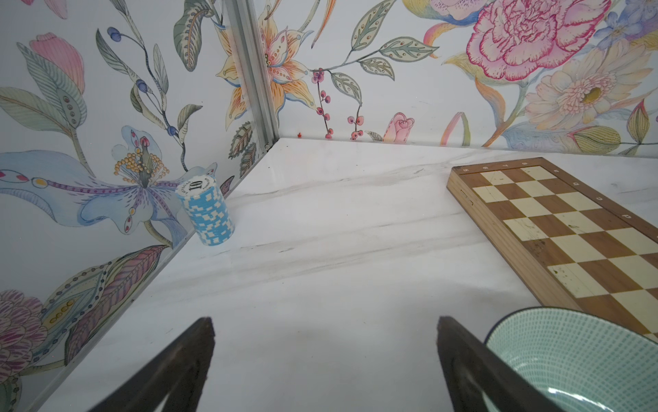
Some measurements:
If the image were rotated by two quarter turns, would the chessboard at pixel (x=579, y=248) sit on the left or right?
left
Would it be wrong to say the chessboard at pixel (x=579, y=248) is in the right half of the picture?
no
